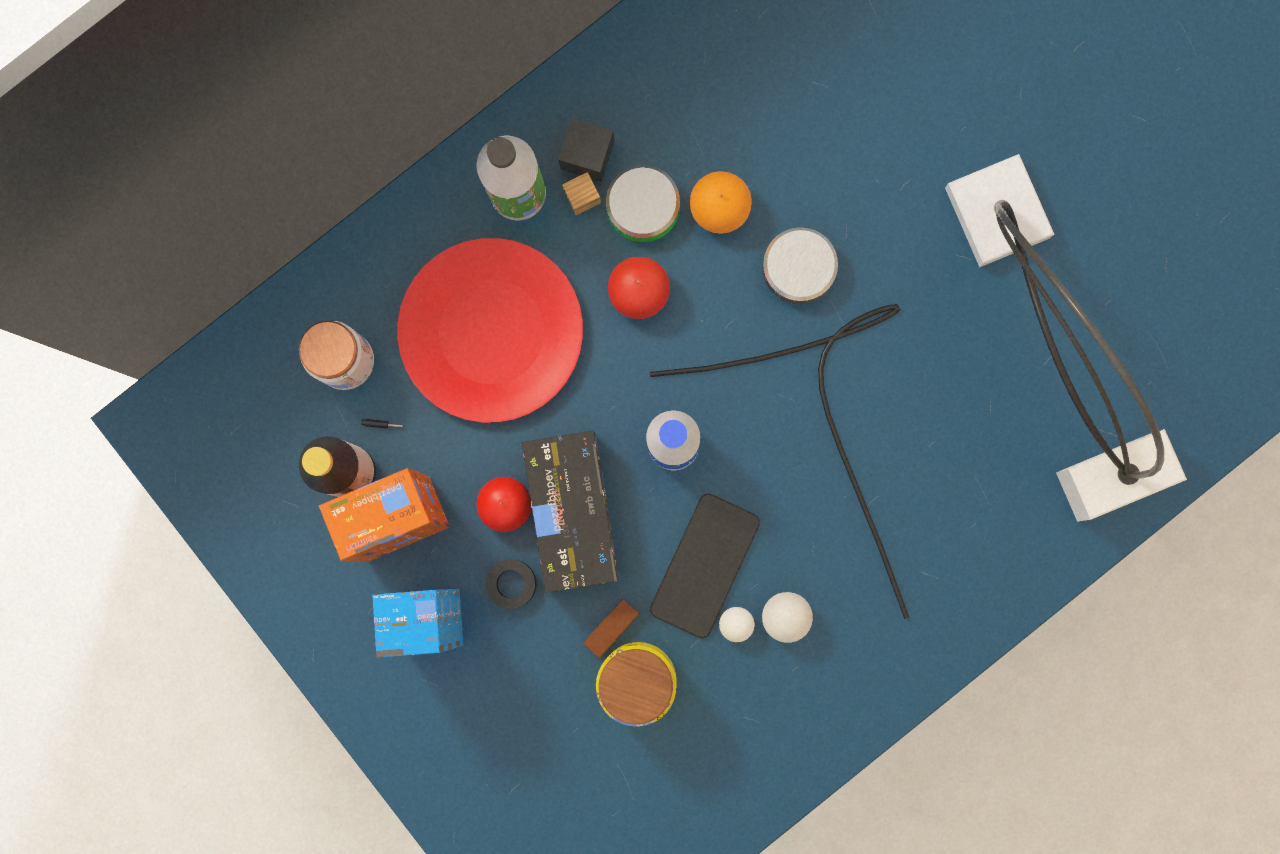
[request] Tell me how far into the scene the can at pixel (643, 203) sits, measured from the camera. Report lengths in metres.
[reply] About 2.06 m.
[request] Give the depth of the spot at pixel (823, 368) relative to the camera. Report lengths in metres.
[reply] About 2.07 m.
[request] Taking depth into account, what's the distance between the spot at pixel (186, 806) and the spot at pixel (823, 368)? Report lengths in metres.
[reply] About 1.30 m.
